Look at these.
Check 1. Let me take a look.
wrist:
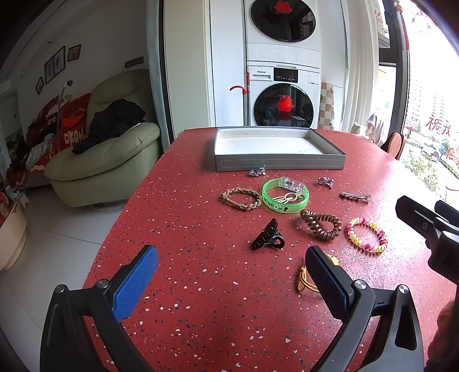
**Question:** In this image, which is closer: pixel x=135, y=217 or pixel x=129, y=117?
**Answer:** Pixel x=135, y=217

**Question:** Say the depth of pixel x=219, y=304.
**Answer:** About 14.7 cm

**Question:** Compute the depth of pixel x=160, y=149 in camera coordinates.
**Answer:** About 122.6 cm

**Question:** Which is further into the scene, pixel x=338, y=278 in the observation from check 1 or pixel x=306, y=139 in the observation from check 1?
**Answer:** Pixel x=306, y=139 in the observation from check 1

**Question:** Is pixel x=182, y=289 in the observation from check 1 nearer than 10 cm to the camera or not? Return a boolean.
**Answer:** False

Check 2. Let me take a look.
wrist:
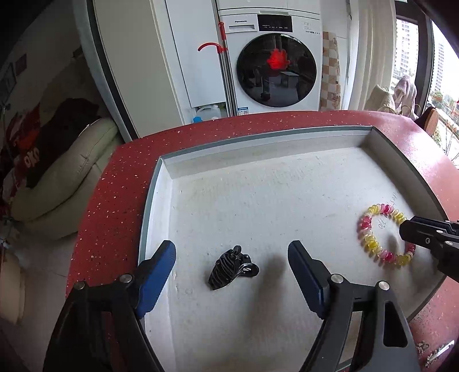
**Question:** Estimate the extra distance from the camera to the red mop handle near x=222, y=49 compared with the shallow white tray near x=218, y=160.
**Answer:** About 38.5 cm

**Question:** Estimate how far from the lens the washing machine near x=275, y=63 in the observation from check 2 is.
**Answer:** About 78.5 cm

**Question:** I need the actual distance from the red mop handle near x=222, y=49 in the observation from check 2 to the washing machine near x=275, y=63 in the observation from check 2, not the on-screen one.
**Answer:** About 38.0 cm

